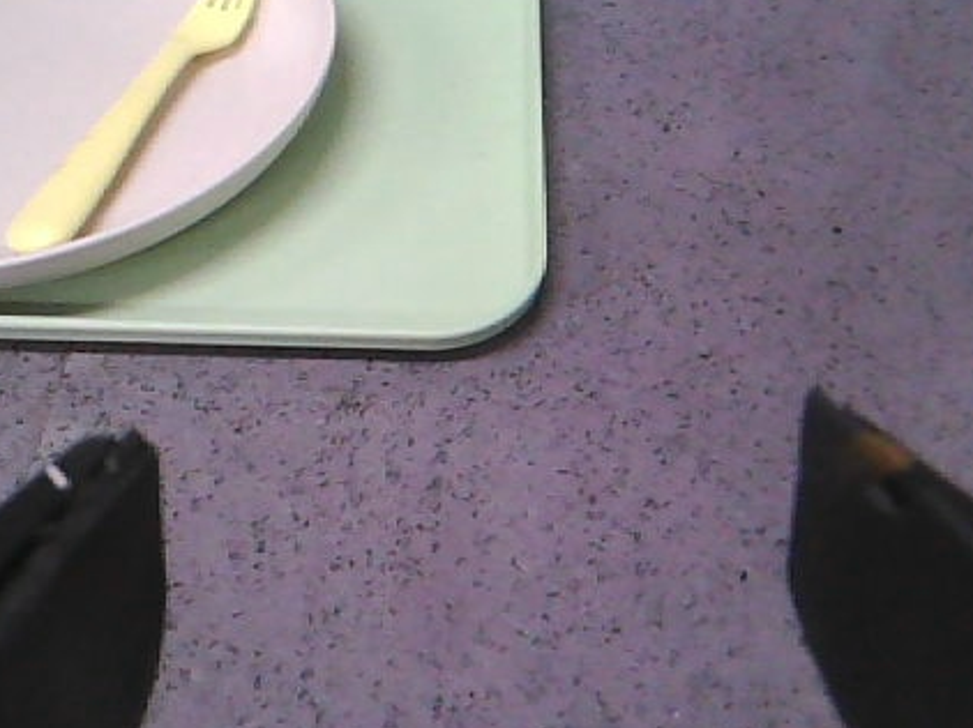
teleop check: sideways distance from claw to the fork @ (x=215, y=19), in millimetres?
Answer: left: 96
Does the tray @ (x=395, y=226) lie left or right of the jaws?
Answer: left
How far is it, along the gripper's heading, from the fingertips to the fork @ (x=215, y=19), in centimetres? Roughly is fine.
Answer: 34
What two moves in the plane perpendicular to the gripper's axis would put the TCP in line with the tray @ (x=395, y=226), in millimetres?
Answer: left: 22; down: 66
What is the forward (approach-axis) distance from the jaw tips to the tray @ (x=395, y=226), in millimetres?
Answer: 241
